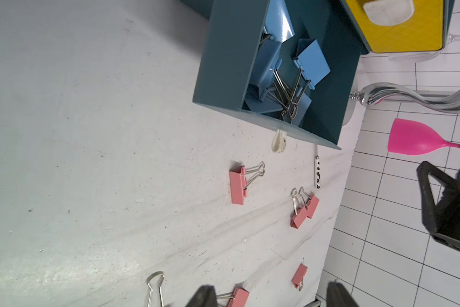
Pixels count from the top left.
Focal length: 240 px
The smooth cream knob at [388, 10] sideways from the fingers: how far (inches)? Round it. Roughly 4 in right.
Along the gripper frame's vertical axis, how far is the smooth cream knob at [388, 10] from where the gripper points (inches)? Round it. It's 4 in up in the gripper's frame.
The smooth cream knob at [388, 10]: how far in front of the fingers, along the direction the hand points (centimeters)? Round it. Estimated 16 cm.
